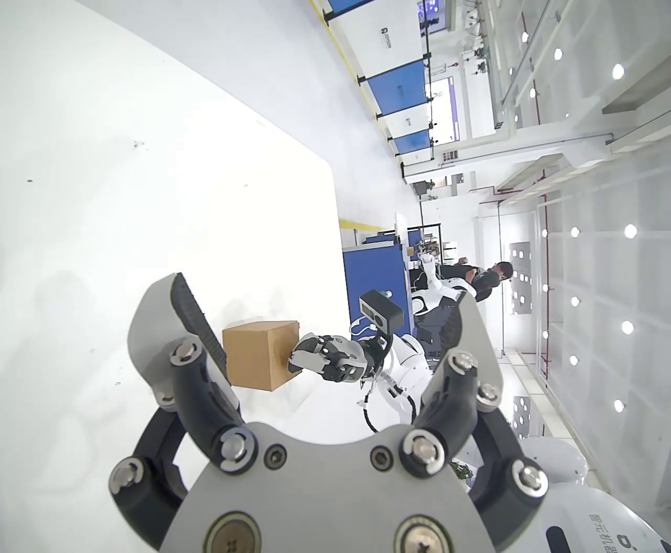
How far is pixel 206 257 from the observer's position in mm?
342

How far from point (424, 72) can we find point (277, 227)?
4.880m

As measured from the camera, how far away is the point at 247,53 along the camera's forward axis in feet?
5.035

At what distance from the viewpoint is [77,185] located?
8.32 inches

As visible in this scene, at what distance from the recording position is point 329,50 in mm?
2897

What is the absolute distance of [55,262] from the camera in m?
0.195

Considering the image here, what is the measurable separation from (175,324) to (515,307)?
802.2cm

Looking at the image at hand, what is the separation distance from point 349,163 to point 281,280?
322.1 cm

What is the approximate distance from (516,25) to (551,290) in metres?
5.816

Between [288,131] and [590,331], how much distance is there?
665.5cm

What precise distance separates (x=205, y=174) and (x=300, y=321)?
34.0cm

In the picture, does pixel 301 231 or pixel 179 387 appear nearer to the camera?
pixel 179 387

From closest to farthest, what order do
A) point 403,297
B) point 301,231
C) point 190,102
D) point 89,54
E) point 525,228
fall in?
point 89,54 → point 190,102 → point 301,231 → point 403,297 → point 525,228

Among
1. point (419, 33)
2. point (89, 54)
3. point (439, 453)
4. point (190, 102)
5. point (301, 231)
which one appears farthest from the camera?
point (419, 33)

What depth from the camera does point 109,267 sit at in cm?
23.3

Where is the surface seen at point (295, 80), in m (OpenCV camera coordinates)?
(-0.267, -1.765, 2.106)

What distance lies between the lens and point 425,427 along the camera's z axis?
0.217 ft

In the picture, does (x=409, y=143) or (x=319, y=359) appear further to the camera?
(x=409, y=143)

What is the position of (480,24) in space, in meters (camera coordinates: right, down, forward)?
(3.125, -5.284, 4.584)

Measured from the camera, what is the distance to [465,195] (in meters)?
6.423

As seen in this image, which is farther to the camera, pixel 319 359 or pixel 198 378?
pixel 319 359

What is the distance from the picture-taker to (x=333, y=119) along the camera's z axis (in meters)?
2.859

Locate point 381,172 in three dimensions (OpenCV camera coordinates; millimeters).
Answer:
(1080, -2194, 4898)
